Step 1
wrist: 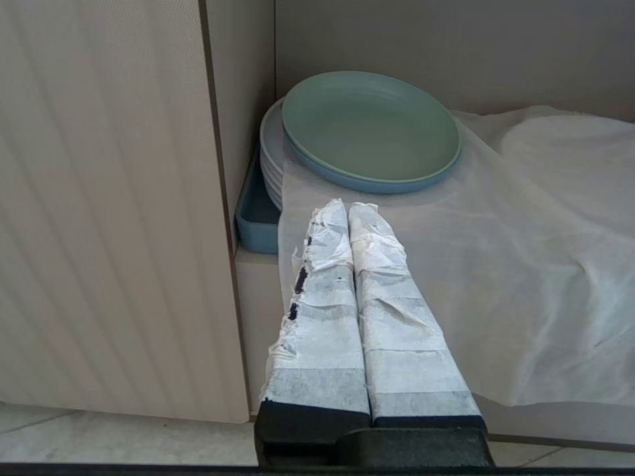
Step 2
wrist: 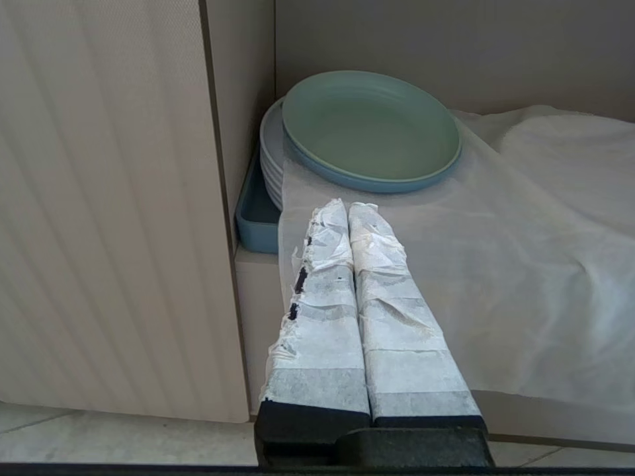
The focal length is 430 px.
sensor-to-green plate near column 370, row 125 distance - 48.2cm
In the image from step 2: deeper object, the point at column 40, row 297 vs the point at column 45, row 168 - the point at column 40, row 297
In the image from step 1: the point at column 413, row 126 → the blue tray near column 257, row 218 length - 22.1cm
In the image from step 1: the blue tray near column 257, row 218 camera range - 39.0cm
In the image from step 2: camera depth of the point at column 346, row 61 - 62.3cm
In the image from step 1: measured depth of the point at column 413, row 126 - 49.2cm
